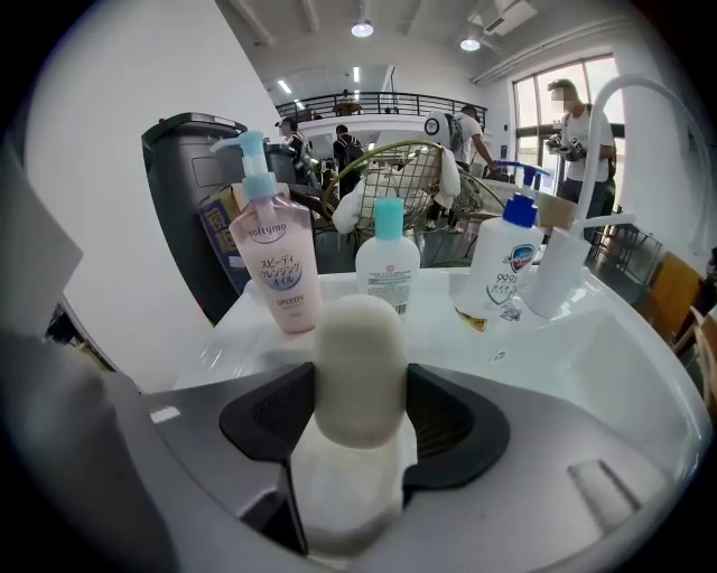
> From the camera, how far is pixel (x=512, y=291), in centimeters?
15.3 cm.
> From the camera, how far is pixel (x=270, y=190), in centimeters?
11.8 cm.
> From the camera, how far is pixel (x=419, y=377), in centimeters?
7.5 cm.
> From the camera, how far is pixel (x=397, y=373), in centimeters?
8.6 cm.
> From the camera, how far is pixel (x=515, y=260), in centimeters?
12.9 cm.
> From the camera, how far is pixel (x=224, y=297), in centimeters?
60.4 cm.
